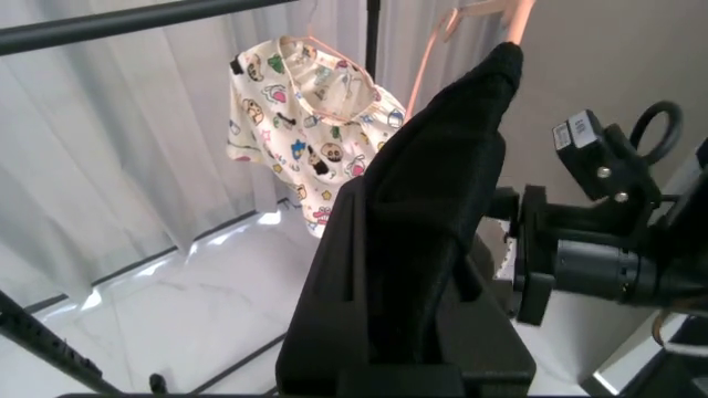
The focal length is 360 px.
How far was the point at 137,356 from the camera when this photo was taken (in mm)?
1236

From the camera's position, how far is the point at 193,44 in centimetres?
113.0

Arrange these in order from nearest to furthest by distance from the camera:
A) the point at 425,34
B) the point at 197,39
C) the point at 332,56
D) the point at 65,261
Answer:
1. the point at 332,56
2. the point at 197,39
3. the point at 65,261
4. the point at 425,34

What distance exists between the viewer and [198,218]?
1557mm

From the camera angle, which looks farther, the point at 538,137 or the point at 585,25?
the point at 538,137

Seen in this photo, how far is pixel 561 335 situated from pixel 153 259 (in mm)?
1620

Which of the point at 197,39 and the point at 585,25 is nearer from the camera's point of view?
the point at 197,39

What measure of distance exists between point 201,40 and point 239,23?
13.0cm

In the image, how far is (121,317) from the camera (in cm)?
133.2

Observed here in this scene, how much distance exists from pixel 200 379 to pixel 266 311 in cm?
30.6

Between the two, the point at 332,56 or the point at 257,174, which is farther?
the point at 257,174

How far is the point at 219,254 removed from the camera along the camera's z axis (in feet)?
5.060

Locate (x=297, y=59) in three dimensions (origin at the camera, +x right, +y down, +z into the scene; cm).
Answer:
(-9.6, -25.2, 63.3)

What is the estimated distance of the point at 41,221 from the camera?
120.2 centimetres

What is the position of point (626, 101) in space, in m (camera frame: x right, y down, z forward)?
(0.991, -0.363, 1.284)

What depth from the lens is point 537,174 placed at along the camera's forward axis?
5.431ft

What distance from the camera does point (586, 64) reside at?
52.73 inches

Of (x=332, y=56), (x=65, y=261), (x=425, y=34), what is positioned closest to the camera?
(x=332, y=56)

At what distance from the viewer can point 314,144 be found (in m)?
0.707

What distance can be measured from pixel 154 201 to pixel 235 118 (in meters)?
0.777

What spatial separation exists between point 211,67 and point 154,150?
1.213 ft

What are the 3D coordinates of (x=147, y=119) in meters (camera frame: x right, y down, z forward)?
(-0.690, -0.277, 1.210)

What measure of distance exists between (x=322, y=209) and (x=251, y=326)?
0.706 m
